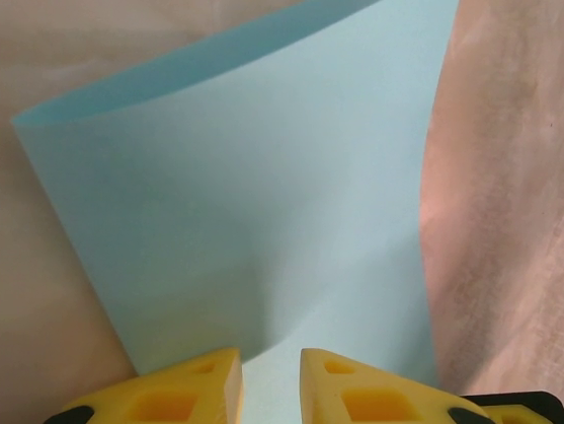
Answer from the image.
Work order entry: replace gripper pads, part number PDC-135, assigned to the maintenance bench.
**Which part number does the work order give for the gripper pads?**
The work order gives part number PDC-135.

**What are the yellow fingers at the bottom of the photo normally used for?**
Gripping and picking things up

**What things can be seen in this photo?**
A curled light blue sheet, a wrinkled tan and pinkish surface, and two yellow gripper fingers with dark parts are in view.

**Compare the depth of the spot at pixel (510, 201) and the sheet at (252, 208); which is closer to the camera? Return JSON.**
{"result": "sheet at (252, 208)"}

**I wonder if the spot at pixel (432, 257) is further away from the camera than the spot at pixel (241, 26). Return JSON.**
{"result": true}

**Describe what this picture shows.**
A light blue sheet, curled over on itself, lies on a wrinkled tan and pinkish surface. Two yellow gripper fingers with dark parts reach in from the bottom edge. The lighting is soft, with shadows on the sheet and the surface.

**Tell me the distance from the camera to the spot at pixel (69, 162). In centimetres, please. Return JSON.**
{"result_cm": 6.1}

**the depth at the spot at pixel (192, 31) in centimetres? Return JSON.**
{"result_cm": 7.0}

